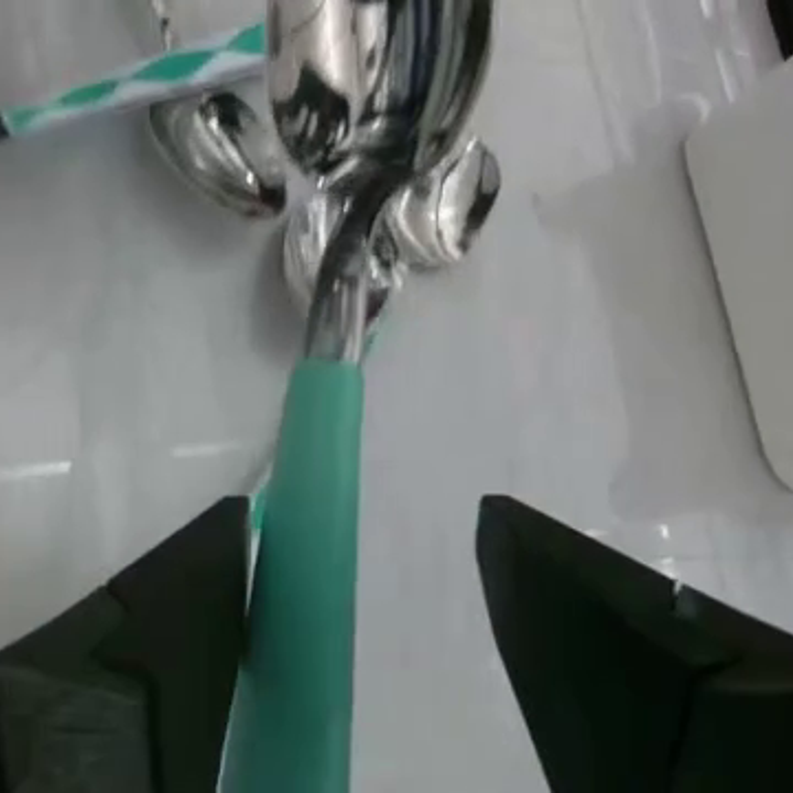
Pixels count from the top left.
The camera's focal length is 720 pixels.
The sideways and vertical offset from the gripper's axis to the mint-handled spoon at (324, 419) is 0.6 cm to the left and 1.8 cm up.
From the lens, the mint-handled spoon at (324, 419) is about 10.1 cm away.
